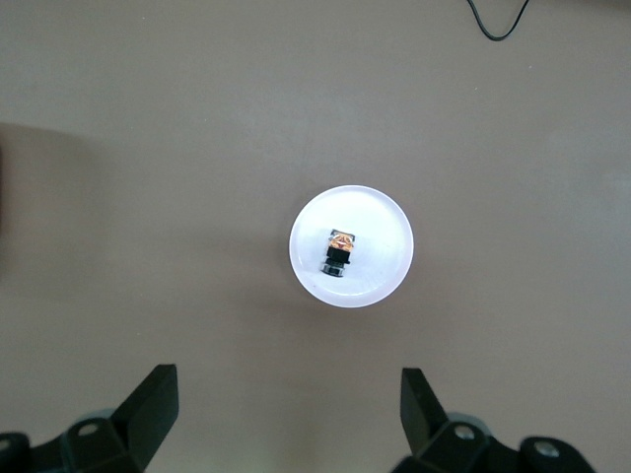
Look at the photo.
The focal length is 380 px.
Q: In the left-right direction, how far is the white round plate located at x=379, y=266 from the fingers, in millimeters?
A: For the white round plate located at x=379, y=266: 109 millimeters right.
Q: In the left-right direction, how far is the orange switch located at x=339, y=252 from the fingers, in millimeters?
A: For the orange switch located at x=339, y=252: 46 millimeters right.
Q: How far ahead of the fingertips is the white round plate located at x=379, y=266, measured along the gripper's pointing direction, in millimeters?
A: Roughly 422 millimeters ahead of the tips.
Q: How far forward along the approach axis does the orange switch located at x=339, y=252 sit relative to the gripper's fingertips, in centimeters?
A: Around 39.5 centimeters to go.
